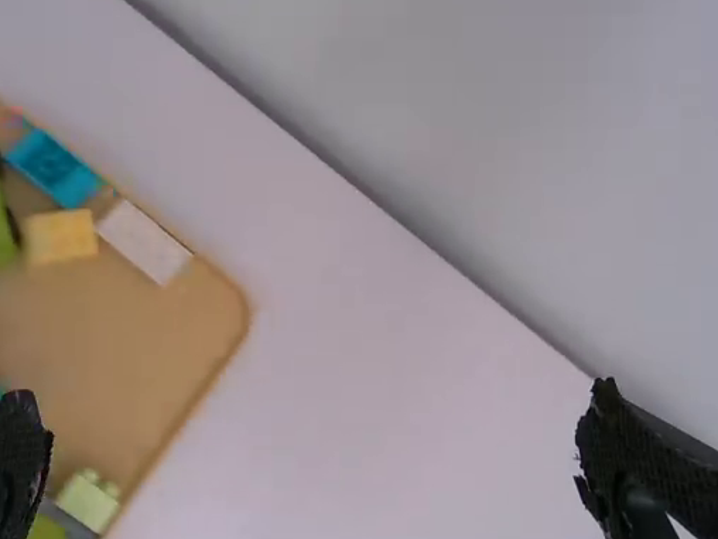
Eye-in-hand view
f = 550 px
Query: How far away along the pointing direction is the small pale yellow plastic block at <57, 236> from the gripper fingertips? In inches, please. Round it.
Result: 10 inches
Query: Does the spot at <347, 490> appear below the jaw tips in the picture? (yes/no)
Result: yes
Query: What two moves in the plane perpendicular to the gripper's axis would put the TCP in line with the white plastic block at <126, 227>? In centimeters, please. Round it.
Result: 13 centimeters left, 10 centimeters down
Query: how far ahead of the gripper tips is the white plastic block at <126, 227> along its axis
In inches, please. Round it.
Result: 11 inches
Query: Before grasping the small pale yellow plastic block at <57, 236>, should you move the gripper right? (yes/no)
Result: no
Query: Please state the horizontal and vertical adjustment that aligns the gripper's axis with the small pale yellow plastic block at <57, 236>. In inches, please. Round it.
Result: 7 inches left, 4 inches down
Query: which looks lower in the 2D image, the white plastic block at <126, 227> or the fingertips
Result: the fingertips
